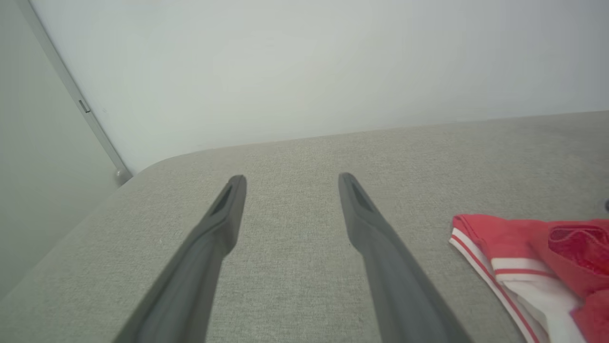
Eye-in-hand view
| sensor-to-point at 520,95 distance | 22.1 inches |
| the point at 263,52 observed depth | 21.6 inches |
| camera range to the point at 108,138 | 27.8 inches |
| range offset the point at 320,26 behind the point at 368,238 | 17.3 inches |
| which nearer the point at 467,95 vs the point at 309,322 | the point at 309,322 |
